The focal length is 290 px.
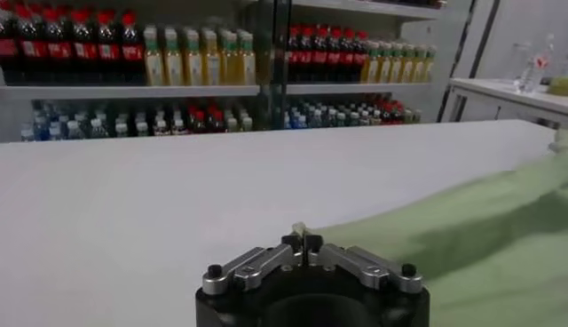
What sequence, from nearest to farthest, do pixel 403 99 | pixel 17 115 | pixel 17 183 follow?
pixel 17 183 < pixel 17 115 < pixel 403 99

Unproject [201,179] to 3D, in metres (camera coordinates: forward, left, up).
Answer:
(0.395, 0.112, -0.015)

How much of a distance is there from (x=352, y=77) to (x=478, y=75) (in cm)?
171.8

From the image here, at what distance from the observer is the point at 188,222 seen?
31.5cm

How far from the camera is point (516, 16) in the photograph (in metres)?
2.316

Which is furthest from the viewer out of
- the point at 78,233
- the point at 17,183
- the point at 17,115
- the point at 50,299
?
the point at 17,115

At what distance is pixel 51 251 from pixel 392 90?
1.526 meters

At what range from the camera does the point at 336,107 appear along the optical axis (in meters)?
1.613

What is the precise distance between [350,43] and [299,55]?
0.264 m

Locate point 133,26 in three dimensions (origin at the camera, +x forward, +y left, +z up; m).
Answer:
(1.028, 0.534, 0.501)

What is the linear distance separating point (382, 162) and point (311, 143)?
13.0 centimetres

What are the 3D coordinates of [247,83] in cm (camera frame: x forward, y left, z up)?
(123.3, 15.6, 35.3)

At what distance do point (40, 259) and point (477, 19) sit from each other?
9.411 ft

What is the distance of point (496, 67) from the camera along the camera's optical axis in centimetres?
249.7

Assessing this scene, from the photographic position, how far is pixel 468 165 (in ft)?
1.692

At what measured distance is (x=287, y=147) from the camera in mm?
513

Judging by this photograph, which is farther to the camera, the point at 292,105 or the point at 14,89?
the point at 292,105

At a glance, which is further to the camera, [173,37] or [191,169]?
[173,37]

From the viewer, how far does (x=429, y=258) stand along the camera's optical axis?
0.286m

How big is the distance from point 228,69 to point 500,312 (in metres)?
1.161

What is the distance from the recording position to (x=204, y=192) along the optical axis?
14.51 inches

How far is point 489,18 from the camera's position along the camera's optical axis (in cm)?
225.3
